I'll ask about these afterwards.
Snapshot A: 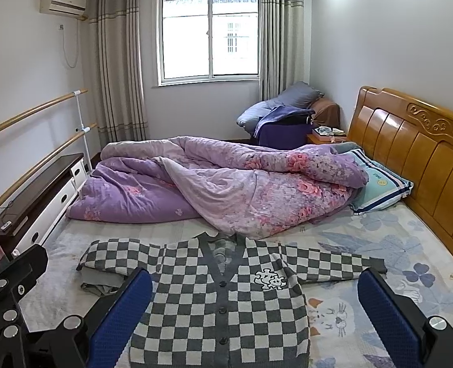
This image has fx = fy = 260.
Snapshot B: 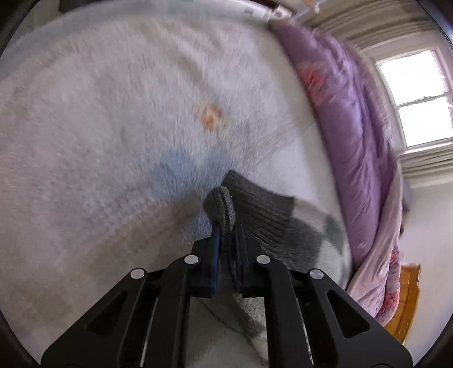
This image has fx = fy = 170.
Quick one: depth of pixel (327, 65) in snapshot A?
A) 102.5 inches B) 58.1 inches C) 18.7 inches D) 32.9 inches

A

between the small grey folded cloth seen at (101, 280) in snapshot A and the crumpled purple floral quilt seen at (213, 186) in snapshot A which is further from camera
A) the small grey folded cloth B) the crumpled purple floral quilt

B

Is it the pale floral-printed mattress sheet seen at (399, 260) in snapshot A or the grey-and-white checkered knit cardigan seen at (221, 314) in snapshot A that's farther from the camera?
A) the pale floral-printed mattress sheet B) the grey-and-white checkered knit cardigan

A

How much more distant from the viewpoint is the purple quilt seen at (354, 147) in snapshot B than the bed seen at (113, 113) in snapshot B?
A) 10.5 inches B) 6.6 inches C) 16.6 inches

B

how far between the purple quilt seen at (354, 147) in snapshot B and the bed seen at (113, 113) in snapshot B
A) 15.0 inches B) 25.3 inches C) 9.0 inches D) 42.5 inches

A

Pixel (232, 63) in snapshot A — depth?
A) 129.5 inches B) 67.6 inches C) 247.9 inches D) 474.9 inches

A

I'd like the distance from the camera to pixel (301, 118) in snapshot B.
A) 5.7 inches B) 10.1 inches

B

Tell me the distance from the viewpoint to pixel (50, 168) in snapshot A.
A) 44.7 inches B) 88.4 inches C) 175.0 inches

B

